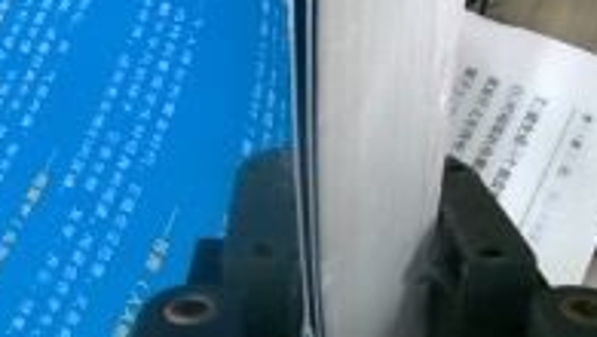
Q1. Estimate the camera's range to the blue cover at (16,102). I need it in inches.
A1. 8.5 inches

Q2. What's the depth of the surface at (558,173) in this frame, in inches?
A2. 6.3 inches

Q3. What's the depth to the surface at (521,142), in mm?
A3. 164 millimeters

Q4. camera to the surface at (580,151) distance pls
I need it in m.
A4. 0.162 meters

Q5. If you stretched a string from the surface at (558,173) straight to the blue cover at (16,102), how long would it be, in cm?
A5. 16.7 centimeters

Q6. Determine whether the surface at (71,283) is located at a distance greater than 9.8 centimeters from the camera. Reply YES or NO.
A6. YES

